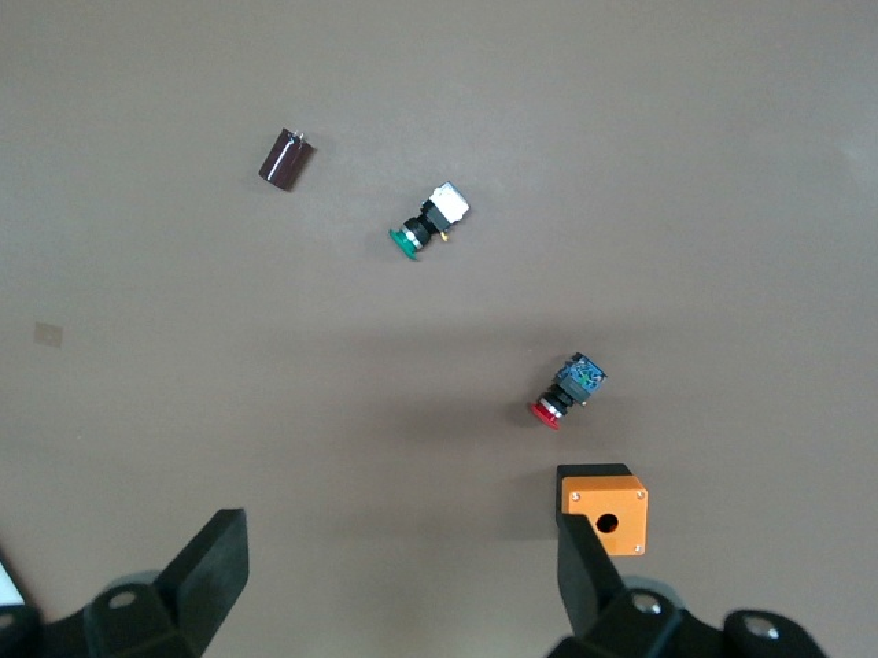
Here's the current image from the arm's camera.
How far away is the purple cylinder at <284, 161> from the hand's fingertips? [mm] 428 millimeters.
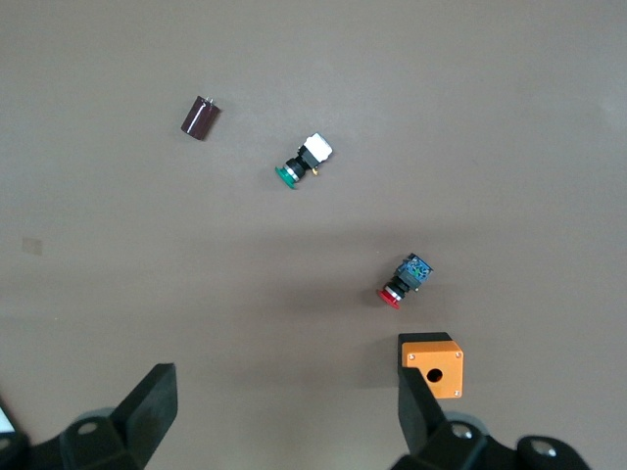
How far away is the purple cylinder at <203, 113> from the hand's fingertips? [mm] 426 millimeters.
